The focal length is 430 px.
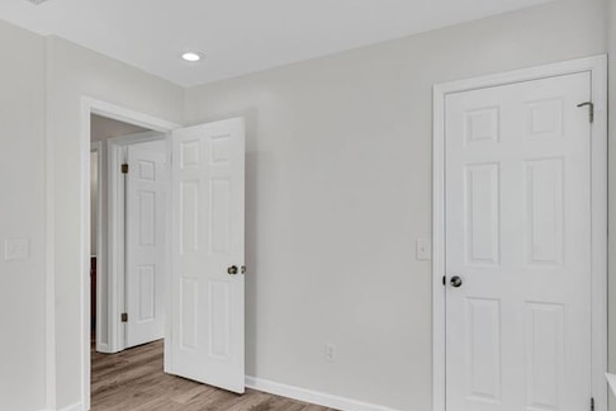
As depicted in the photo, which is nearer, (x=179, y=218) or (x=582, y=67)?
(x=582, y=67)

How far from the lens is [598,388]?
215 cm

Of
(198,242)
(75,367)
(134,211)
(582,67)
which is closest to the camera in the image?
(582,67)

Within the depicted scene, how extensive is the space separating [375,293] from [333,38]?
65.0 inches

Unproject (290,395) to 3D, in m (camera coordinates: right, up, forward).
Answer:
(-0.13, -1.37, 3.06)

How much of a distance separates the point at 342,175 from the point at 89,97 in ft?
5.89

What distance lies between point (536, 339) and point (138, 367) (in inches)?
123

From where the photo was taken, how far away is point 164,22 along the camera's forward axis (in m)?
2.59

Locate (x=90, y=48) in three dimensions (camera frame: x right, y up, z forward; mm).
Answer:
(-1467, 1050, 2948)

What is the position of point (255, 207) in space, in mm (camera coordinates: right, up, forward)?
(-408, -18, 3332)

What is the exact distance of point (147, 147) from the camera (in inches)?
175

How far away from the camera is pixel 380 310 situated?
2765 mm

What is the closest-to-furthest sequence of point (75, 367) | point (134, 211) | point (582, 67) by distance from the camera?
1. point (582, 67)
2. point (75, 367)
3. point (134, 211)

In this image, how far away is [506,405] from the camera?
2.36 meters

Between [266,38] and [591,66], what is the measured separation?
1821 mm

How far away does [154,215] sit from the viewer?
4.51 meters

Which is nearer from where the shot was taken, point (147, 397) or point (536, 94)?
point (536, 94)

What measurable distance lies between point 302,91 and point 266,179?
0.69 m

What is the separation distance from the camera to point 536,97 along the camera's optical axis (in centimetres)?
238

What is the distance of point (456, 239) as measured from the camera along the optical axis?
2.54 metres

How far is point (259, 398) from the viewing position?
3.04 meters

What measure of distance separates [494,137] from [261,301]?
1947mm

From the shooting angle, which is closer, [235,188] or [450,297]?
[450,297]
